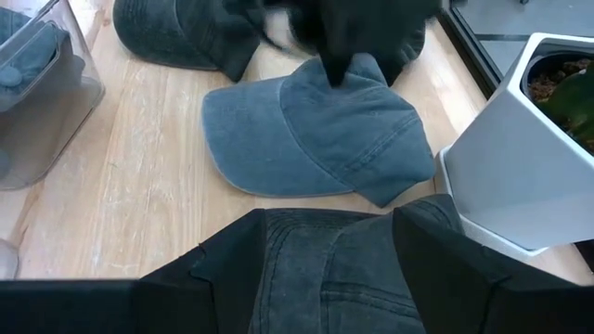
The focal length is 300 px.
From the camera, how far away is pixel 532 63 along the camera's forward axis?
0.683 ft

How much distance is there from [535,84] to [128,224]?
33.9 cm

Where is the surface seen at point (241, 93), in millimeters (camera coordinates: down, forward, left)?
(-74, 290, 56)

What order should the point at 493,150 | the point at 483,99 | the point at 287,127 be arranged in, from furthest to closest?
the point at 483,99 → the point at 287,127 → the point at 493,150

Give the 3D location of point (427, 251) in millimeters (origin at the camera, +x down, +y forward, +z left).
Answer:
(22, 80, -34)

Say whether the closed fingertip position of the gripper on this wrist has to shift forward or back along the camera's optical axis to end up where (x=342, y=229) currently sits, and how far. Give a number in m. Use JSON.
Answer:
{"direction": "forward", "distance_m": 0.118}

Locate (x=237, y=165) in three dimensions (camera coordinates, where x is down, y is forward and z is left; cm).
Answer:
(-0.3, 26.7, 5.6)

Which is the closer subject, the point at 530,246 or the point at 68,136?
the point at 530,246

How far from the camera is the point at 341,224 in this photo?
23.4 cm

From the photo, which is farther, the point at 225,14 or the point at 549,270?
the point at 225,14

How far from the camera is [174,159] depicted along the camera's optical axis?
29.1 cm

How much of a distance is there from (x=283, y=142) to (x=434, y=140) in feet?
0.58

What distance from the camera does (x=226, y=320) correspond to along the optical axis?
0.220 ft

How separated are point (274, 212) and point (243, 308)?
0.541ft

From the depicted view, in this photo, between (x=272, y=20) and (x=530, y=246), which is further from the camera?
(x=272, y=20)

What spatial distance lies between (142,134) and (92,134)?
0.158 feet

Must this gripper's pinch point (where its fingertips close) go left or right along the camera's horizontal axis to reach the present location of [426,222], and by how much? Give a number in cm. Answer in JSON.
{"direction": "right", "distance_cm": 2.7}

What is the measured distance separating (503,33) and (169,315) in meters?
2.63

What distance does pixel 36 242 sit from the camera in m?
0.24

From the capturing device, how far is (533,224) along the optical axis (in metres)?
0.21

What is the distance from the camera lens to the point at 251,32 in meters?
0.33

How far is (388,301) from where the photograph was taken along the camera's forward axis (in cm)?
17.8

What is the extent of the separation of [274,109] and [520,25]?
8.605ft

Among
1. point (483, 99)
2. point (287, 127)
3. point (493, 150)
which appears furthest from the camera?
point (483, 99)

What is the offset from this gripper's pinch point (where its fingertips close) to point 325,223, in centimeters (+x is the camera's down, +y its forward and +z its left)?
(2.4, 12.6, -1.0)

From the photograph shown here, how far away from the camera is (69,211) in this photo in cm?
25.4

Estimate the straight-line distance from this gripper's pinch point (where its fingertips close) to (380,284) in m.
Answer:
0.10
